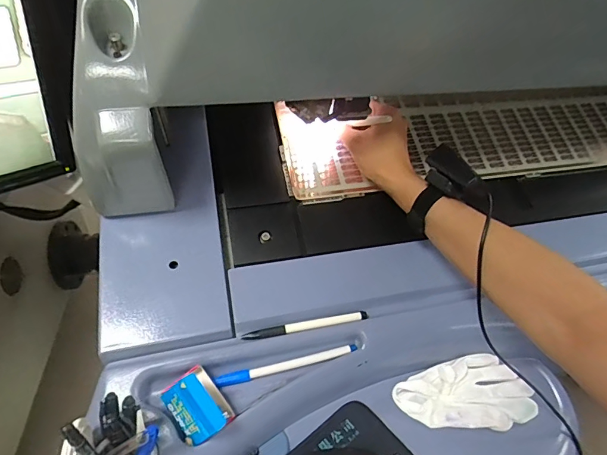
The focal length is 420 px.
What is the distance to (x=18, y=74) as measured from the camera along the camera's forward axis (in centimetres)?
42.2

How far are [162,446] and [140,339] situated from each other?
0.333 feet

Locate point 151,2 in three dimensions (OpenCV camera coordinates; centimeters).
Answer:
(-14.6, -21.8, 42.3)

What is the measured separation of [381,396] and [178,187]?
1.069 ft

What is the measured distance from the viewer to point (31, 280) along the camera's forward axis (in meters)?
1.152

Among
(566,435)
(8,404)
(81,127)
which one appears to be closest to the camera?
(81,127)

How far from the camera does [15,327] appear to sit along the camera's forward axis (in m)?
1.067

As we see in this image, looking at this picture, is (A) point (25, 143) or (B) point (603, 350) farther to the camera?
(A) point (25, 143)

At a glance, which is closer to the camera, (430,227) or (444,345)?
(430,227)

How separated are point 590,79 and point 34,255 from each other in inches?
50.37

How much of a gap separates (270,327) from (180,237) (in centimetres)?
13.9

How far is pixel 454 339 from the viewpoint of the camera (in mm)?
484

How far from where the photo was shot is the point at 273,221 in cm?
49.9

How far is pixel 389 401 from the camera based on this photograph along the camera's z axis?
17.68 inches

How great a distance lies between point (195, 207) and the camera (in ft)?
1.605

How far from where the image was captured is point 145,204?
1.533 ft

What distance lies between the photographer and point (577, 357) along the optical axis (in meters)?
0.308

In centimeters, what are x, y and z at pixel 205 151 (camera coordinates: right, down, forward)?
(-11.9, -9.3, 53.0)

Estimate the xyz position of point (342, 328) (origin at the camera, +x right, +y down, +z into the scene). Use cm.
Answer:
(4.3, 10.8, 45.2)

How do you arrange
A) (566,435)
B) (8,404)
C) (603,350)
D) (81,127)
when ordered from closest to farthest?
(603,350) → (81,127) → (566,435) → (8,404)

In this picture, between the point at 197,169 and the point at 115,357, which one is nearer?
the point at 115,357

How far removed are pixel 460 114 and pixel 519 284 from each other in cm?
32.2

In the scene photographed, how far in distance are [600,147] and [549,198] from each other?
0.118m
